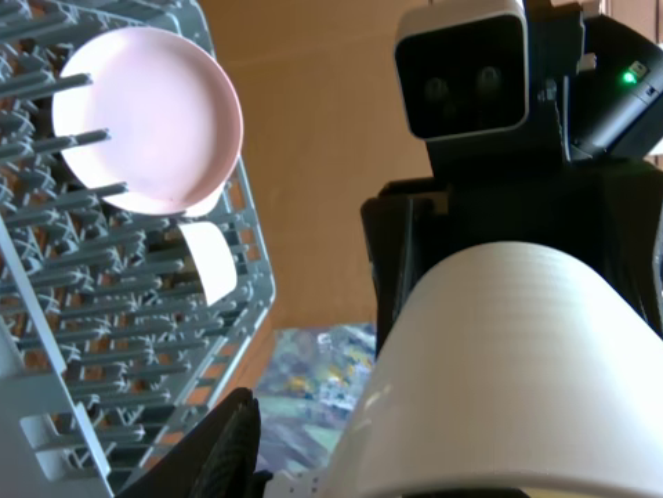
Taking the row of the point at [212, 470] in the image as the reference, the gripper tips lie above it.
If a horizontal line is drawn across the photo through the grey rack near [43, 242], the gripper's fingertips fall below it.
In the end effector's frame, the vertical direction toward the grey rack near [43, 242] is down.
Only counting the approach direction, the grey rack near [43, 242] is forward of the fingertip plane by 32.2 centimetres.
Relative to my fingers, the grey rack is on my left.
